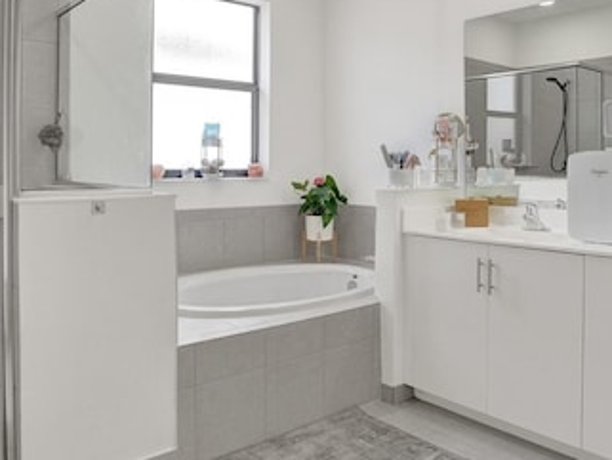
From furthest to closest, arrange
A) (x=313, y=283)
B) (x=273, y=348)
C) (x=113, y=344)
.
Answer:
(x=313, y=283) > (x=273, y=348) > (x=113, y=344)

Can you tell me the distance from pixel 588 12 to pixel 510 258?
1.24 m

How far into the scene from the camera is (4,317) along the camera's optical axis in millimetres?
1974

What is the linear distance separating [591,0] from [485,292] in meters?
1.45

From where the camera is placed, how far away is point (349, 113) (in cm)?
400

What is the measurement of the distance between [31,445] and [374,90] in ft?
9.16

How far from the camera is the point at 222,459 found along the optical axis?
8.16ft

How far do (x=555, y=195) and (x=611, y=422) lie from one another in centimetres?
108

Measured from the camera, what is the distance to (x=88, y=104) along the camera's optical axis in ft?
7.05

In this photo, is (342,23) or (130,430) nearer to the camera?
(130,430)

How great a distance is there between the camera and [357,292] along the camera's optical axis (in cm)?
308

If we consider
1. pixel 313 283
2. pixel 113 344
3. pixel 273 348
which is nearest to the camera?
pixel 113 344

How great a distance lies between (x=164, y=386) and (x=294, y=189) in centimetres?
199

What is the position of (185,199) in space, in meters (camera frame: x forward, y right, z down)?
(3.56, -0.73, -0.20)

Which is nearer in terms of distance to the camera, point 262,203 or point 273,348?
point 273,348

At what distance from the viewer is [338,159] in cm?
410

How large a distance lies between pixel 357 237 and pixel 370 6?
1552 millimetres

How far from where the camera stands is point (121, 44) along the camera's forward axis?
2222 mm

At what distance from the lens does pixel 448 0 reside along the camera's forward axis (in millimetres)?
3228

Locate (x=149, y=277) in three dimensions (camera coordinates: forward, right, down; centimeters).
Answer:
(223, -59, 17)

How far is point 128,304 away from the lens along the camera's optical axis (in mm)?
2184

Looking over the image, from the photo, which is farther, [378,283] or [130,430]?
[378,283]

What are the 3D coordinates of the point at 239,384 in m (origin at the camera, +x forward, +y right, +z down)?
(2.54, -0.28, 0.63)
